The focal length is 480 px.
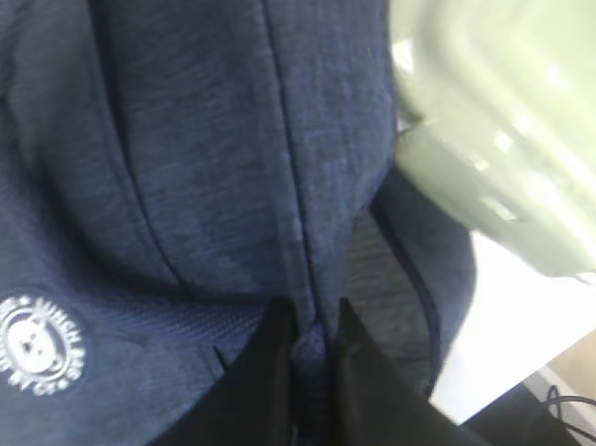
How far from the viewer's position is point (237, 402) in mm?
76

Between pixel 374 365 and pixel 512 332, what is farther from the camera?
pixel 512 332

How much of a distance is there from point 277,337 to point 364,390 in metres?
0.02

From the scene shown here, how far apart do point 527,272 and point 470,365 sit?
3.13 inches

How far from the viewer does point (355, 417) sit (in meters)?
0.07

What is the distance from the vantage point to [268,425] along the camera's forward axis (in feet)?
0.23

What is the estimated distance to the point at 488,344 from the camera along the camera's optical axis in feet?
1.17

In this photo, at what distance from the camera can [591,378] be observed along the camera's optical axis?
114.5 centimetres

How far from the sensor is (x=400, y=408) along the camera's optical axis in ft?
0.24

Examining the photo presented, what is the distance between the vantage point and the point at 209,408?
7.4 cm

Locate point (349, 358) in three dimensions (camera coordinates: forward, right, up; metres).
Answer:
(0.088, 0.009, -0.024)

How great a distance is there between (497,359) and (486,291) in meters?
0.05

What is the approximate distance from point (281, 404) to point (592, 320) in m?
0.37

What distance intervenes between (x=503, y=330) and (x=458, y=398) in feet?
0.19

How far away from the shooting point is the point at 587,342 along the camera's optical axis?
1146 millimetres

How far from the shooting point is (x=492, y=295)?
35.5 cm

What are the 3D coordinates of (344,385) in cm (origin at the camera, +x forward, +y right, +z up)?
(8.1, 0.8, -2.7)

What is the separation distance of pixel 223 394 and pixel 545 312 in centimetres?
34.8

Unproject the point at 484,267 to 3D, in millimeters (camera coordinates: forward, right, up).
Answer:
(352, 134, -32)
